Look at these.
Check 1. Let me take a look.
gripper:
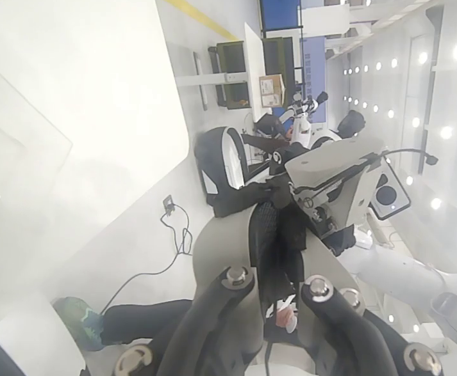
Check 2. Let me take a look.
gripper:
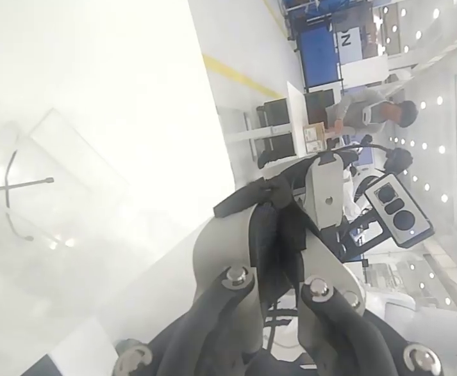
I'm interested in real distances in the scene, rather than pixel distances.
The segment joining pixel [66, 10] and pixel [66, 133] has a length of 13.6cm.
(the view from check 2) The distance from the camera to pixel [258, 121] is 314.3cm.
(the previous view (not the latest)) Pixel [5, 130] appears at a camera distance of 29.6cm.
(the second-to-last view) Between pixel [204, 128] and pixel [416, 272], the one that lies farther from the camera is pixel [204, 128].
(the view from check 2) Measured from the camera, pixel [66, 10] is 36.4cm away.
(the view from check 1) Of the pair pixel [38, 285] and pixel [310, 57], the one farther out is pixel [310, 57].
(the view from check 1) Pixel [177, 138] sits 61.2cm from the camera.
